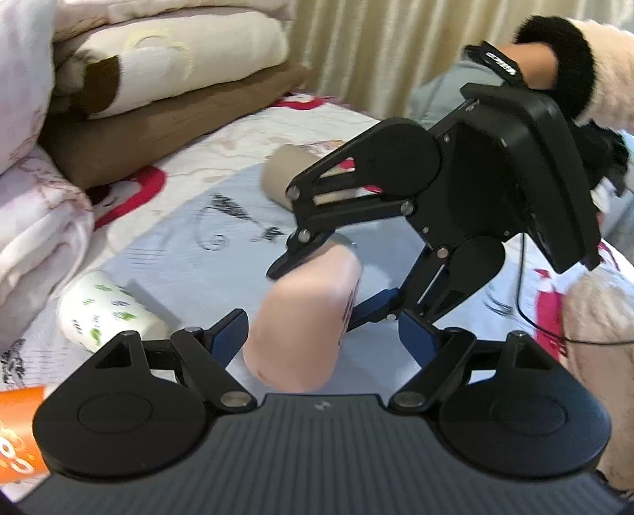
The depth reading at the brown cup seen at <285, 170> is 33 cm.
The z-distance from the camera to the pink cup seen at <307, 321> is 15 cm.
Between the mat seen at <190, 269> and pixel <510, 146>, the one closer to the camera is pixel <510, 146>.
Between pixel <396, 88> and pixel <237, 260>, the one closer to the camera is pixel <237, 260>.
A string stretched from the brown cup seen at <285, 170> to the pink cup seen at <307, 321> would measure 22 cm.
